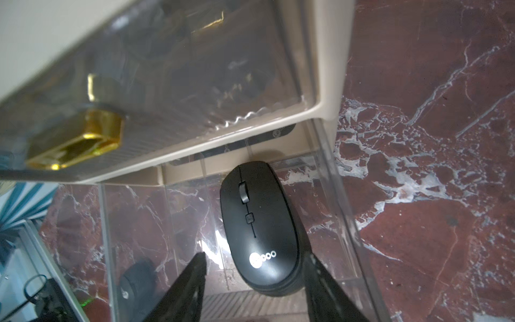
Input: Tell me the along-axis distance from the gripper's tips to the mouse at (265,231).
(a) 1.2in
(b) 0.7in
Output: (a) 1.2in
